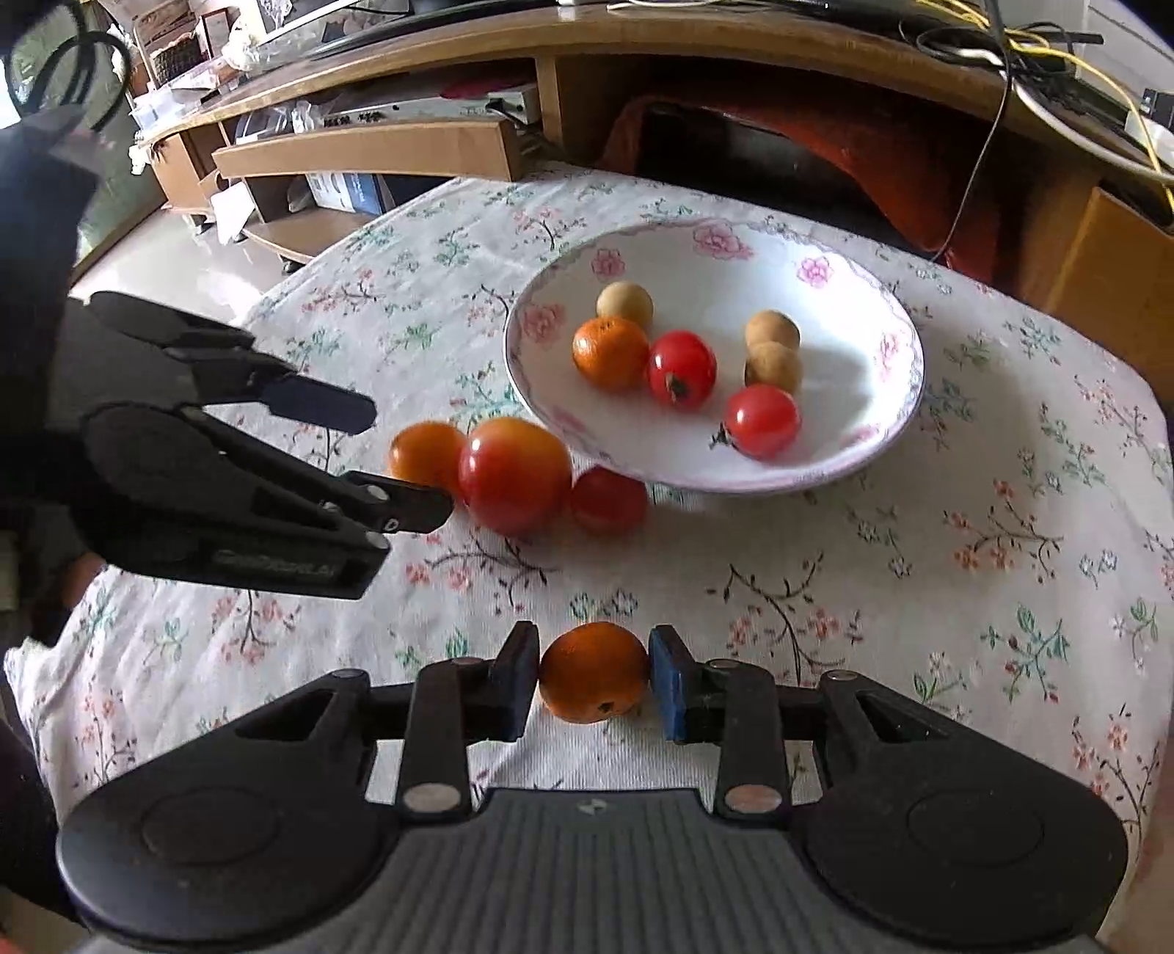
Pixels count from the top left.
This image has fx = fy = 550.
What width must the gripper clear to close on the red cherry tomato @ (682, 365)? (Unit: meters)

0.027 meters

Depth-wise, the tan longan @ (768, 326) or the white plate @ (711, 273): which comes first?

The tan longan

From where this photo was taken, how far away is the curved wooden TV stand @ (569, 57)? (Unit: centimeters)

32.7 centimeters

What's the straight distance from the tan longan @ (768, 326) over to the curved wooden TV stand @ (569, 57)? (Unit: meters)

0.316 meters

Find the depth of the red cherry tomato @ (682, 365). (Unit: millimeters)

207 millimeters

